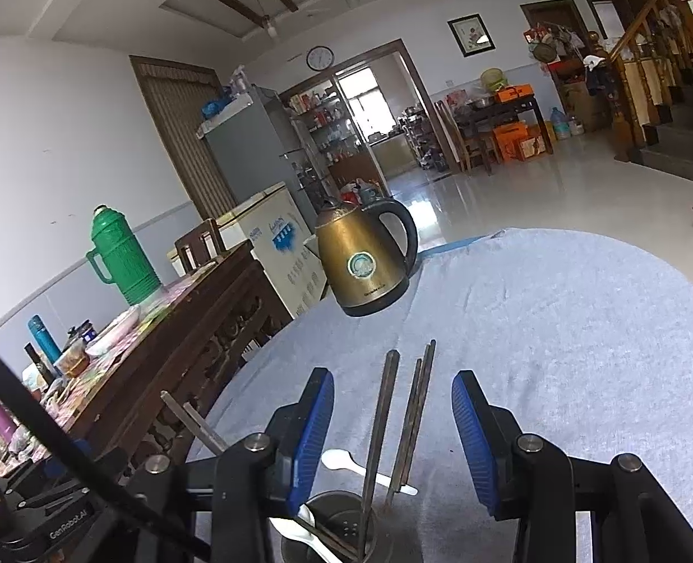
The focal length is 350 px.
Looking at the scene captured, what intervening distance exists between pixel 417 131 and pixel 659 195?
355.4 centimetres

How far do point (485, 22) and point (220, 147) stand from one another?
3745 millimetres

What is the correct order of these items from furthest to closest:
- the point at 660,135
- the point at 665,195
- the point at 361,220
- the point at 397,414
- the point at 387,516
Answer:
the point at 660,135 → the point at 665,195 → the point at 361,220 → the point at 397,414 → the point at 387,516

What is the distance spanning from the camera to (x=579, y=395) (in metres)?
0.287

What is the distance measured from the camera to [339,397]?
1.633 ft

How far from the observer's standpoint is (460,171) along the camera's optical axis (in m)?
4.238

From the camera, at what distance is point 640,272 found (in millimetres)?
374

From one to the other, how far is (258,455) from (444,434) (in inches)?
12.96

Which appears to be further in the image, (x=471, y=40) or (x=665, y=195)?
(x=471, y=40)

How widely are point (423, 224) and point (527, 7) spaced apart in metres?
3.703

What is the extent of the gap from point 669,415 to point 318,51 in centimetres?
494.2

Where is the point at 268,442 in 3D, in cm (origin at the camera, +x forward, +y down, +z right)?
(7.7, 3.9, -2.0)

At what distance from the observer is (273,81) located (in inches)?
162.39

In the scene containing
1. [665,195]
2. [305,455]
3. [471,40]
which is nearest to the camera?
[305,455]

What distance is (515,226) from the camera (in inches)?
82.95

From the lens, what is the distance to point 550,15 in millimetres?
3076

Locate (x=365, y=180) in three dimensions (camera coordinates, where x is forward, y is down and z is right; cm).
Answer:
(454.7, -137.7, 24.4)

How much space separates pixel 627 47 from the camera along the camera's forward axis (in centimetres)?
161.2

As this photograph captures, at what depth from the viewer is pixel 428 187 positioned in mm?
4152

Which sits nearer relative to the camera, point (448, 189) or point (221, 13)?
point (221, 13)

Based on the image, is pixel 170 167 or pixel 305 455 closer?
pixel 305 455

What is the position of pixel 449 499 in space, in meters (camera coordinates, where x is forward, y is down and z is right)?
(0.270, 0.210, 0.093)

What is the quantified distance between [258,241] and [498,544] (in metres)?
1.886
